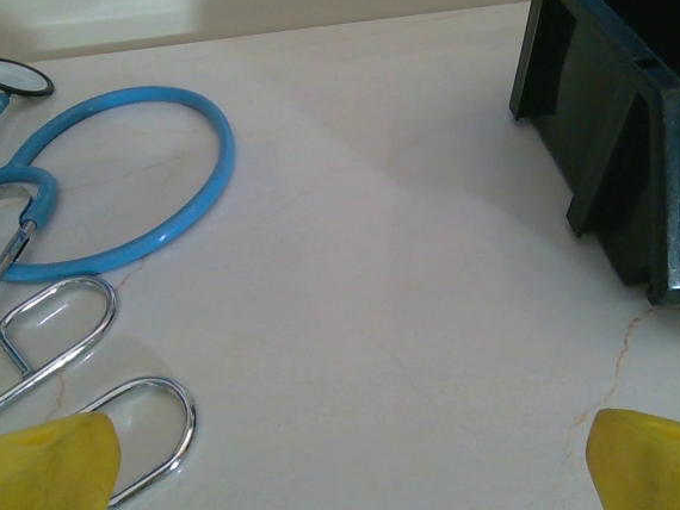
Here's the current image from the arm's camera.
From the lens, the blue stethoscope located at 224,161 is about 0.253 metres away.
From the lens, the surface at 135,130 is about 0.294 metres away.
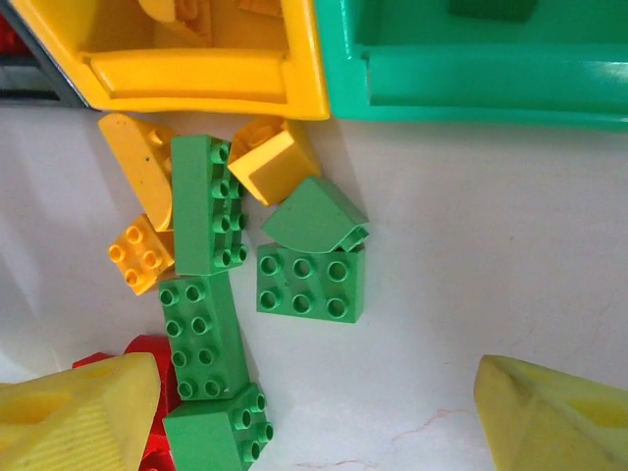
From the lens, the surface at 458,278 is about 0.171 metres away.
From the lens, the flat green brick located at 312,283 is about 0.172 metres away.
